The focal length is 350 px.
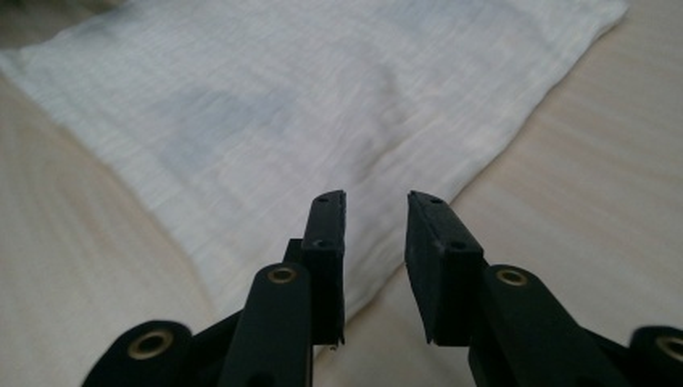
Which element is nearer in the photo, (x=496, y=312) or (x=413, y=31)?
(x=496, y=312)

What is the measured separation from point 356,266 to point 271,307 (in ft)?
0.278

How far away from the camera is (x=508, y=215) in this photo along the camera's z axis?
0.148 meters

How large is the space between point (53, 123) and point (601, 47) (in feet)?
1.028

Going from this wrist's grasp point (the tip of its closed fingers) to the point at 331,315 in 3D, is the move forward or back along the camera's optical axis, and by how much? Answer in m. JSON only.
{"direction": "back", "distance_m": 0.037}

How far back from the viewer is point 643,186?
150 millimetres

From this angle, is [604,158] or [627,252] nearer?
[627,252]

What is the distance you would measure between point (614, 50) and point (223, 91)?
221 mm

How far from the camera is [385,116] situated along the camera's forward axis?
18.2cm

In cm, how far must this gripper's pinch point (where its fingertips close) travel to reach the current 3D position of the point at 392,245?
3.9

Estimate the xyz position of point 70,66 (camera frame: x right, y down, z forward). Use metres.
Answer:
(-0.175, -0.082, 0.225)

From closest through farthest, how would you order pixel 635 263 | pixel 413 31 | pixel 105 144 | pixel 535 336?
pixel 535 336 < pixel 635 263 < pixel 105 144 < pixel 413 31

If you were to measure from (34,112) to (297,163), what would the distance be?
0.167 m

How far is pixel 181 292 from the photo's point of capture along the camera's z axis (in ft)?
0.466

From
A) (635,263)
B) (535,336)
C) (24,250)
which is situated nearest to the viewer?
(535,336)

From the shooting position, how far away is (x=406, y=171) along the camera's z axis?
16.3cm

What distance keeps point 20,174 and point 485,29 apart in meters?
0.272

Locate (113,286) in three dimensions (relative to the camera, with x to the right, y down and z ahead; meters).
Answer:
(-0.095, 0.039, 0.146)

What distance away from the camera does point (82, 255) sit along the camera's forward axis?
6.08 inches

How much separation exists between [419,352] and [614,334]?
0.224 ft

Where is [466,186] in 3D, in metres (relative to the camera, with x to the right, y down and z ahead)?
(0.056, -0.003, 0.157)

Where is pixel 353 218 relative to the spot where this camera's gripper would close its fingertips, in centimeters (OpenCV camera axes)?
(-0.3, 0.4, 4.1)

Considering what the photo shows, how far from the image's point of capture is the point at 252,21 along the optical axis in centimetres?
23.3

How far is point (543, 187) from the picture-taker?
154 millimetres

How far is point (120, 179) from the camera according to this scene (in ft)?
0.572

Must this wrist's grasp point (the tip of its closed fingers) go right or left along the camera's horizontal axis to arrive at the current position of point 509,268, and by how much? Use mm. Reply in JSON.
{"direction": "right", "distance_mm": 25}

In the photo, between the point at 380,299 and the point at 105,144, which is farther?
the point at 105,144
